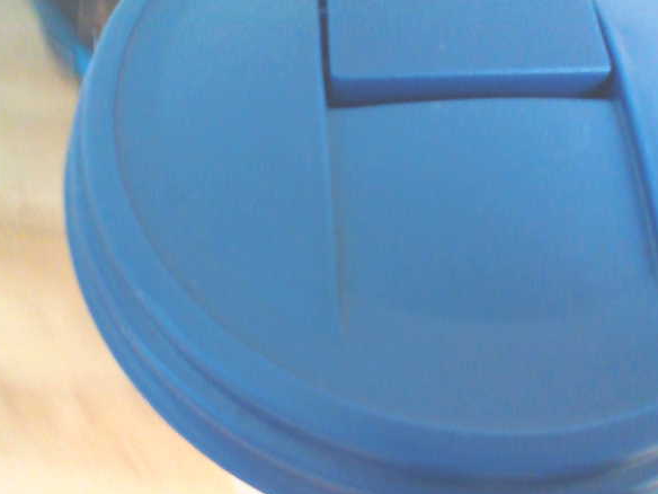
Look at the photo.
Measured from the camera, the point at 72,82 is 0.44 m away.
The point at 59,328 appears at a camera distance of 0.37 m.
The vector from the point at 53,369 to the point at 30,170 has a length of 0.13 m.
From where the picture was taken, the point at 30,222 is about 0.40 m away.
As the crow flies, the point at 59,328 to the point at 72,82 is 0.17 m.
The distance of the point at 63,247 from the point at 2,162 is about 0.07 m.
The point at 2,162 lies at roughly 0.42 m from the camera.
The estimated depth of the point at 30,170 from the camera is 0.41 m.
